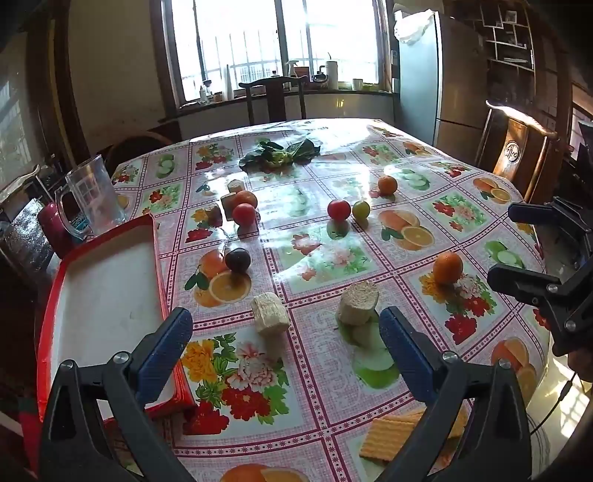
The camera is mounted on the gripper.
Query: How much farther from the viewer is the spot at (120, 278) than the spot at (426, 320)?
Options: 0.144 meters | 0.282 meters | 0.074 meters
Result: 0.074 meters
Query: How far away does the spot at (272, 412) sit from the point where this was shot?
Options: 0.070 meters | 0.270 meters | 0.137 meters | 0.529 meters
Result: 0.137 meters
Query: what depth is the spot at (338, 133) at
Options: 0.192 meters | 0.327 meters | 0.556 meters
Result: 0.556 meters
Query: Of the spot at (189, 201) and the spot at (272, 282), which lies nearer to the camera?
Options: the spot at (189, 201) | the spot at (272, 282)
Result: the spot at (272, 282)
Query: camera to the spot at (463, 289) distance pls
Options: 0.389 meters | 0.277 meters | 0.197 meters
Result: 0.197 meters
